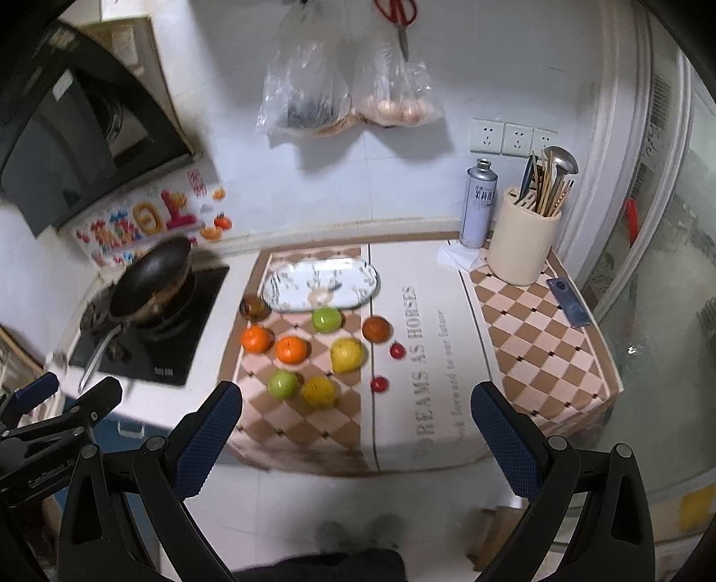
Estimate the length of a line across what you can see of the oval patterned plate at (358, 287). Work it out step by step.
True span ≈ 29.0 cm
Edge pixels: (262, 288), (379, 280)
Span in the image = √((379 − 262)² + (288 − 280)²) = 117 px
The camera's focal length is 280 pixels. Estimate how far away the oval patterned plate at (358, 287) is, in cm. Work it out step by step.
Depth = focal length × true span ÷ span in the image = 280 × 29.0 ÷ 117 = 69.4 cm
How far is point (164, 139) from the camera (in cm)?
43.6
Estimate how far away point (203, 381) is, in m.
0.533
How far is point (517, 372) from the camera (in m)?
0.466
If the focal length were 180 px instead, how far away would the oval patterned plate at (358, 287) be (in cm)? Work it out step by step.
Depth = focal length × true span ÷ span in the image = 180 × 29.0 ÷ 117 = 44.6 cm
